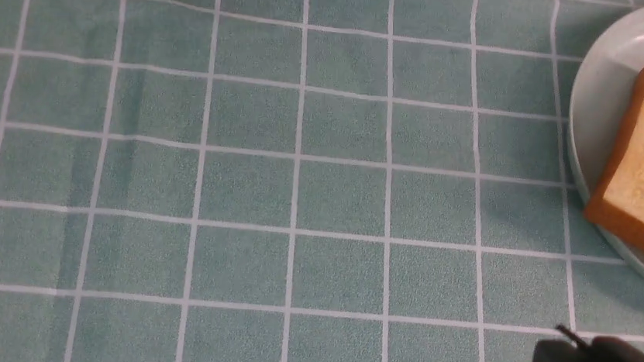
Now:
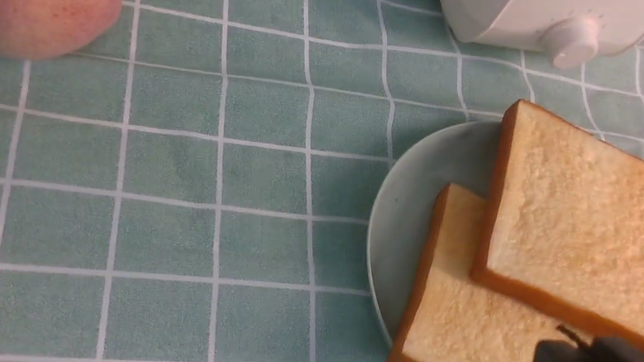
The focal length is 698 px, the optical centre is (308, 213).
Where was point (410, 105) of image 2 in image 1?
[575, 1]
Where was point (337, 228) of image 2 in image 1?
[503, 119]
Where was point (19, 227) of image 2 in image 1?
[221, 115]
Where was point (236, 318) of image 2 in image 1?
[409, 199]
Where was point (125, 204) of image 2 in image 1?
[308, 96]
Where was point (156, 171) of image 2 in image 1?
[333, 66]
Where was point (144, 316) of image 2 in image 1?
[328, 194]
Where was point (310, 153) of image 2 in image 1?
[475, 50]
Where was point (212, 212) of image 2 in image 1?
[384, 104]
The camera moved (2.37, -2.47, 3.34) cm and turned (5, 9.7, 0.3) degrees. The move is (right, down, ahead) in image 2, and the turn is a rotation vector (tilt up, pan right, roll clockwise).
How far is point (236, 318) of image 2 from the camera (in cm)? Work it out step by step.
In image 1: (409, 199)
Lens distortion: small
Corrected for the turn = (409, 199) rotated by (-5, -9.7, -0.3) degrees = (290, 260)
Parallax in y = 260 - 318 = -58 px
Pixels from centre = 260 - 213 = 47 px
Depth = (focal length * move down - pixels from centre * move ahead) / parallax = (698 * (-2.47) - 47 * 3.34) / (-58) = (-1724.06 - 156.98) / (-58) = -1881.04 / (-58) = 32.4 cm
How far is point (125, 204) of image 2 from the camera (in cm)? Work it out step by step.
In image 1: (308, 96)
Lens distortion: small
Corrected for the turn = (308, 96) rotated by (-5, -9.7, -0.3) degrees = (189, 157)
Parallax in x = 189 - 125 = 64 px
Pixels from centre = 189 - 308 = -119 px
Depth = (focal length * move right - pixels from centre * move ahead) / parallax = (698 * 2.37 - (-119) * 3.34) / 64 = (1654.26 - (-397.46)) / 64 = 2051.72 / 64 = 32.1 cm
